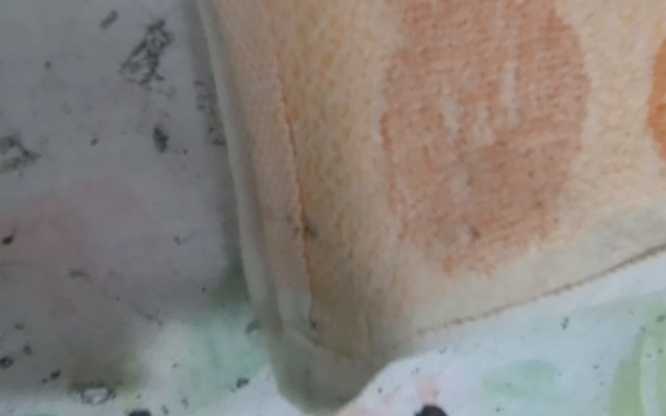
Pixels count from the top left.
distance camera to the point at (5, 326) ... 9 cm
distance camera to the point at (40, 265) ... 9 cm
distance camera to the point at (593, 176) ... 10 cm
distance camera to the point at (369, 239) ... 10 cm
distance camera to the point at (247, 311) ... 11 cm
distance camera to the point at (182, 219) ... 9 cm
